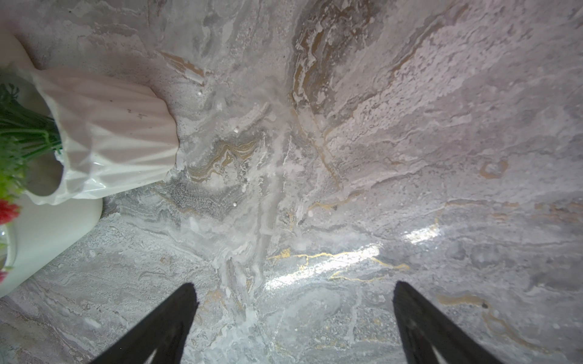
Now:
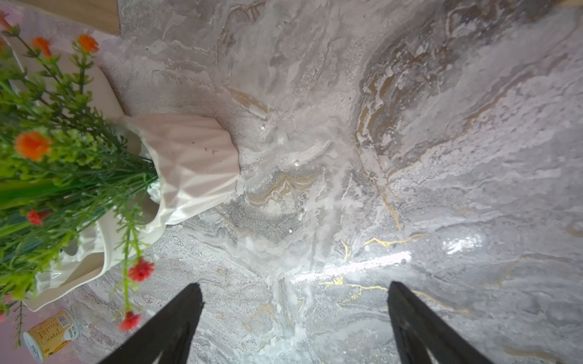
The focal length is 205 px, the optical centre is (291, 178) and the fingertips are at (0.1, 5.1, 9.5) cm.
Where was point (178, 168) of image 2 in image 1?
[88, 125]
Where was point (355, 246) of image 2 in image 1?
[299, 213]
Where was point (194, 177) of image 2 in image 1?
[112, 138]
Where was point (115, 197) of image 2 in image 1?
out of view
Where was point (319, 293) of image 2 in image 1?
[267, 269]
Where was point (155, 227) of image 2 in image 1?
[63, 196]
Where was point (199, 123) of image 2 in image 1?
[124, 85]
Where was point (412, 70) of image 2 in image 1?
[340, 24]
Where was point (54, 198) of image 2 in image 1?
out of view
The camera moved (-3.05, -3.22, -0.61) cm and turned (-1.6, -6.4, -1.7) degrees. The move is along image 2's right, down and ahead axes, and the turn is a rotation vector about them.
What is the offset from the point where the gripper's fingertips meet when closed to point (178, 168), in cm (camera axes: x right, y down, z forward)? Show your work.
Match in image 1: (88, 125)
Lens distortion: small
Corrected for the turn = (88, 125) rotated by (1.6, 6.4, 1.7) degrees = (129, 119)
Disparity in x = 129 - 178 = -49 px
Pixels from centre = 129 - 291 = -162 px
Depth = (focal length × move right - pixels from centre × move ahead) / disparity = (205 × (-3.05) - (-162) × (-0.61)) / (-49) = (-625.25 - 98.82) / (-49) = -724.07 / (-49) = 14.8 cm
Right of the camera = (x - centre x) × depth / focal length = (178 - 291) × 14.8 / 205 = -8.2 cm
Down from the camera = (y - centre y) × depth / focal length = (168 - 178) × 14.8 / 205 = -0.7 cm
Offset = (right, down, depth) - fingertips = (-8.2, -0.7, 14.8) - (0.1, 5.1, 9.5) = (-8.3, -5.8, 5.3) cm
Between the fingers? no
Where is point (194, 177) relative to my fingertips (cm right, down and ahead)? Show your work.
Match in image 1: (112, 138)
Lens distortion: small
Corrected for the turn = (112, 138) rotated by (1.6, 6.4, 1.7) degrees = (149, 131)
Disparity in y = 131 - 177 = -46 px
Pixels from centre = 131 - 178 = -47 px
Depth = (focal length × move down - pixels from centre × move ahead) / disparity = (205 × (-3.22) - (-47) × (-0.61)) / (-46) = (-660.1 - 28.67) / (-46) = -688.77 / (-46) = 15.0 cm
Right of the camera = (x - centre x) × depth / focal length = (194 - 291) × 15.0 / 205 = -7.1 cm
Down from the camera = (y - centre y) × depth / focal length = (177 - 178) × 15.0 / 205 = -0.1 cm
Offset = (right, down, depth) - fingertips = (-7.1, -0.1, 15.0) - (0.1, 5.1, 9.5) = (-7.2, -5.2, 5.5) cm
Between the fingers? no
